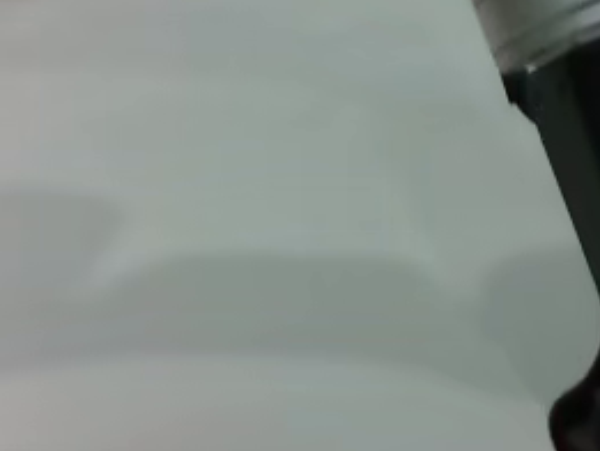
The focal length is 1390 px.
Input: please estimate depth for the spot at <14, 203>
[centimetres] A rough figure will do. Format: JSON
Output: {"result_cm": 57}
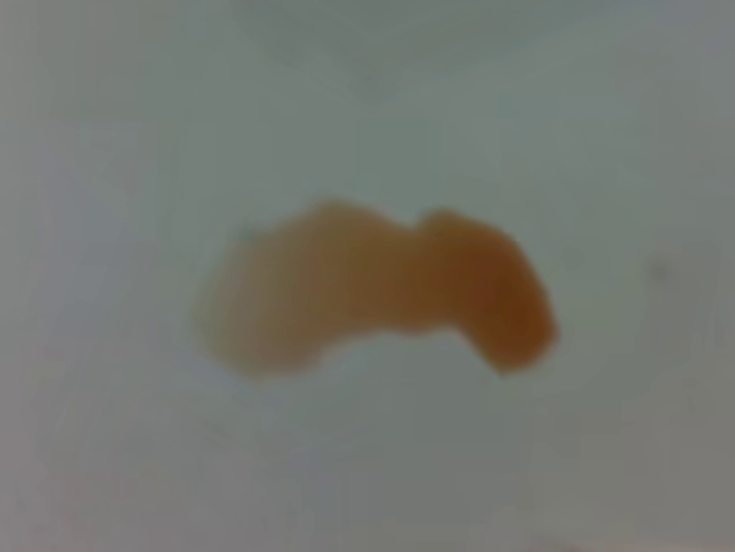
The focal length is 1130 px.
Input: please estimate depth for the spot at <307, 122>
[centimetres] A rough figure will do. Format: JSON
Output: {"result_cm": 24}
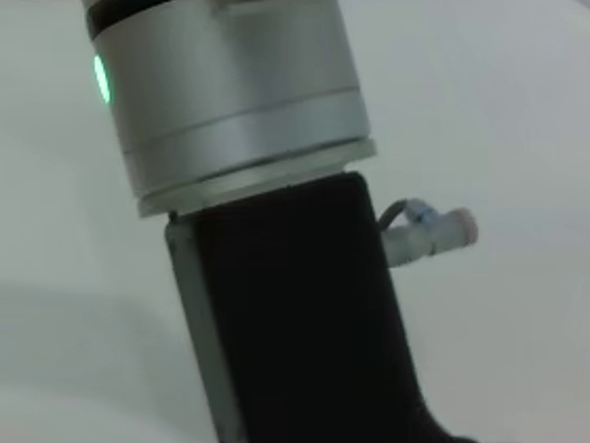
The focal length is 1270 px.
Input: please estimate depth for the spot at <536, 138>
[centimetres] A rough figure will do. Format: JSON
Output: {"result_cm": 64}
